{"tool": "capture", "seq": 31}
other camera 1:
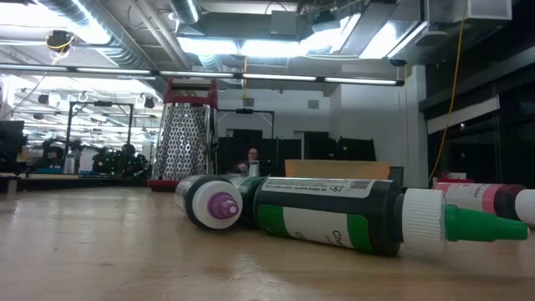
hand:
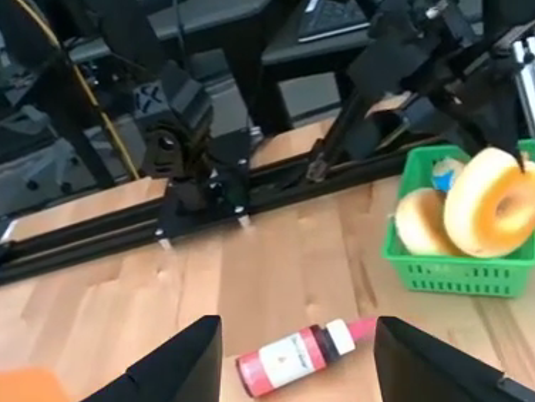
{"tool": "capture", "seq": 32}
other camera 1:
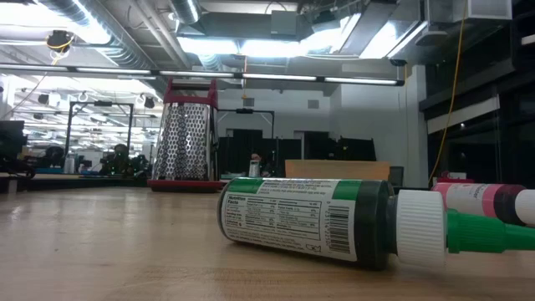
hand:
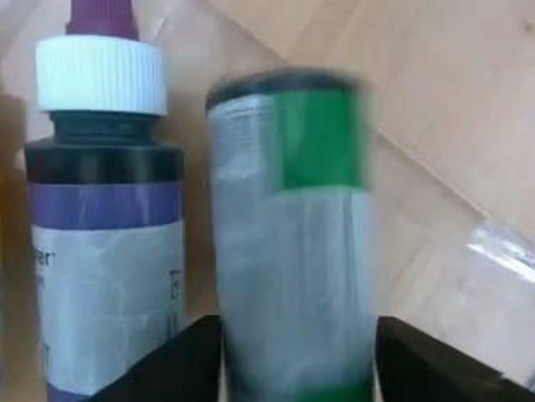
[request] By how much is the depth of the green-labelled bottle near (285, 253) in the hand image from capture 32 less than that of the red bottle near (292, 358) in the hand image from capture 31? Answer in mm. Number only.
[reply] 284
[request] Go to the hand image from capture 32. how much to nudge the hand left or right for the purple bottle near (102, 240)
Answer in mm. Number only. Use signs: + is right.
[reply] -41
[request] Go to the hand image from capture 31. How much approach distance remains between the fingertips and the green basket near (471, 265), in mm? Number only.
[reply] 242
